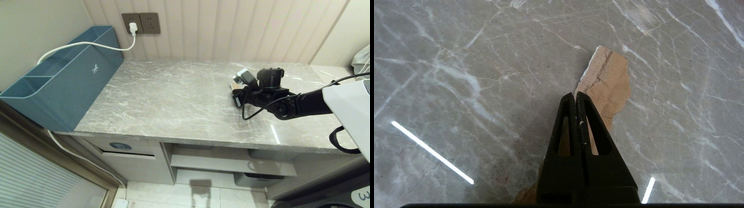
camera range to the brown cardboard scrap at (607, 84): 5.2 inches.
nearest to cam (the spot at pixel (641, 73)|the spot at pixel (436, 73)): The spot at pixel (436, 73).
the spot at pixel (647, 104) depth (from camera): 5.5 inches.
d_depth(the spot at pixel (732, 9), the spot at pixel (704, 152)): 3.1 inches.
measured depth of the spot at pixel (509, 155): 4.0 inches.
